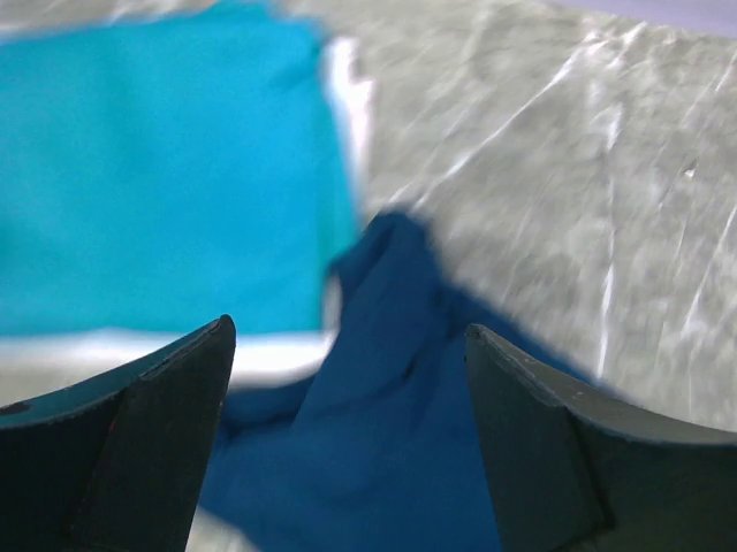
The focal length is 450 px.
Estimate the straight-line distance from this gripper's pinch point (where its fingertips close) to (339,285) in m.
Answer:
0.12

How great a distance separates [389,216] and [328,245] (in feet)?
0.13

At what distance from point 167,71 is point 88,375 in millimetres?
205

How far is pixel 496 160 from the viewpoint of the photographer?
0.30m

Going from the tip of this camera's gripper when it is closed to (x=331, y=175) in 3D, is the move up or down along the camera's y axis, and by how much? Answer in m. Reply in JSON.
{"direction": "up", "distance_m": 0.081}

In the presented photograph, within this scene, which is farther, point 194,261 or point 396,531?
point 396,531

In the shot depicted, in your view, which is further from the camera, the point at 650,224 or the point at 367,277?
the point at 650,224

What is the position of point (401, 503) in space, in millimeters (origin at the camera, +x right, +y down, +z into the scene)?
(23, 150, 300)

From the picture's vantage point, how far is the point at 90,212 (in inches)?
10.26

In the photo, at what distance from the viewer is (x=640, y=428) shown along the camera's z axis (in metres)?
0.07

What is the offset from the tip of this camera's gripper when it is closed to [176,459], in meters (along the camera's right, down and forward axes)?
(-0.040, 0.026, -0.042)

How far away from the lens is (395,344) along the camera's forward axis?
274mm

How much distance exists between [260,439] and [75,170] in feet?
0.64

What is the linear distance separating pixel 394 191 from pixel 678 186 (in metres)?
0.19

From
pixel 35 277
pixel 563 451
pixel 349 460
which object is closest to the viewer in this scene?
pixel 563 451

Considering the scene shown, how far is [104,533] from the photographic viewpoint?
8.0cm

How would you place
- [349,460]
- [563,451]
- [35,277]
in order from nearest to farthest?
[563,451], [35,277], [349,460]

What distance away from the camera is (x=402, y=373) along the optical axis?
11.19 inches

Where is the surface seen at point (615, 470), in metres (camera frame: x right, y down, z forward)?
(0.034, 0.026, 0.060)

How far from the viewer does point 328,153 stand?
10.76 inches

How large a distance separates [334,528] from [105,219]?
243mm

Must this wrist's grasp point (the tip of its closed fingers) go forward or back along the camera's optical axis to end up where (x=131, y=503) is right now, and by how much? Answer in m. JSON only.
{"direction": "back", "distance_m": 0.062}

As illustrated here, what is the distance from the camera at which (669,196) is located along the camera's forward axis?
304mm

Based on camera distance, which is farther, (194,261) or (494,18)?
(494,18)

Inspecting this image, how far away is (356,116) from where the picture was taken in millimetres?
293

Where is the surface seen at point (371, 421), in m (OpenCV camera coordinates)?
(0.003, 0.092, 0.290)

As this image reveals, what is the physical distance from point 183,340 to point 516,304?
9.46 inches
